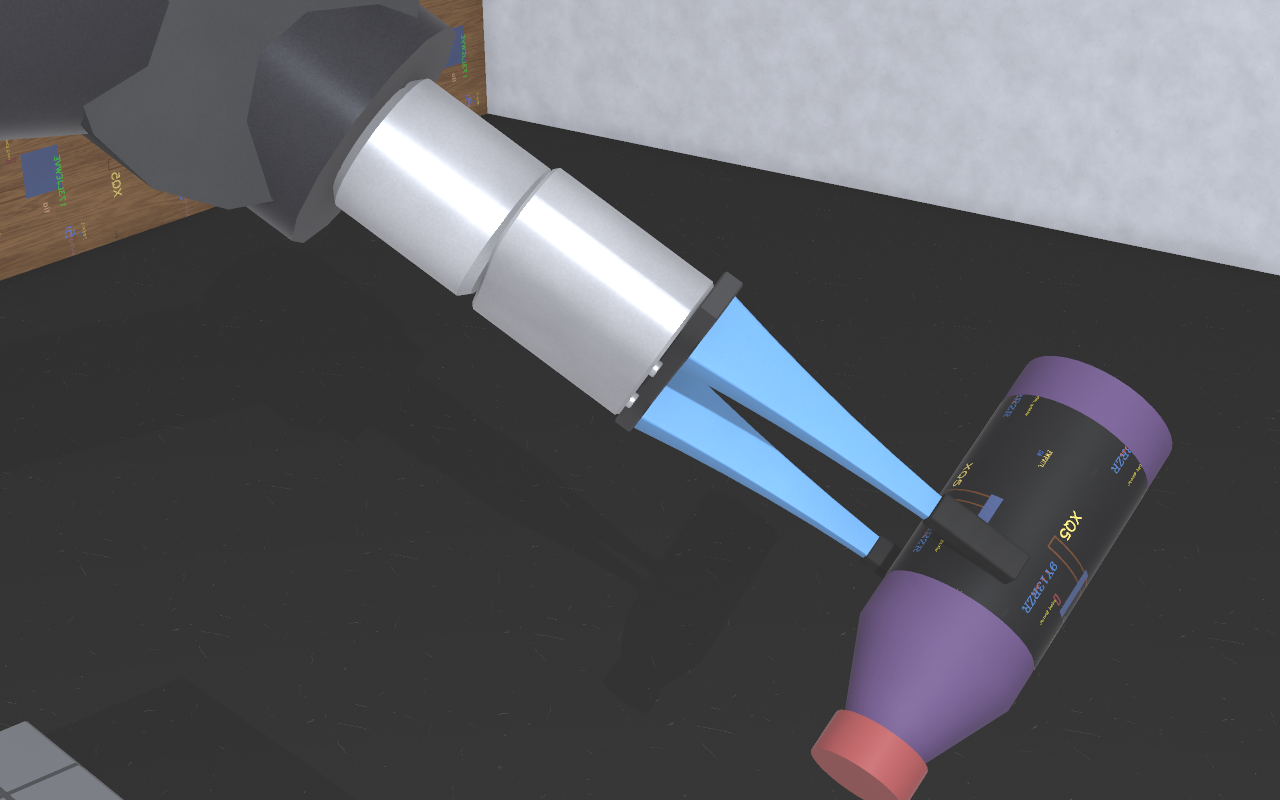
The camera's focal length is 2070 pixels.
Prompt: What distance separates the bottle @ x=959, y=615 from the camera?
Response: Roughly 0.57 metres.

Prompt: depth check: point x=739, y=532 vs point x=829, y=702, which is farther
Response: Point x=739, y=532 is deeper.

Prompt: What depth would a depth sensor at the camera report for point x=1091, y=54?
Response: 3.40 metres from the camera.

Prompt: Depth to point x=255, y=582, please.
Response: Roughly 2.43 metres from the viewpoint.

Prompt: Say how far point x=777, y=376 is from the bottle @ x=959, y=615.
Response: It's about 0.08 metres.

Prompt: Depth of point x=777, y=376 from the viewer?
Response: I'd estimate 0.56 metres.

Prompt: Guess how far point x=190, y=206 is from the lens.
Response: About 3.68 metres from the camera.

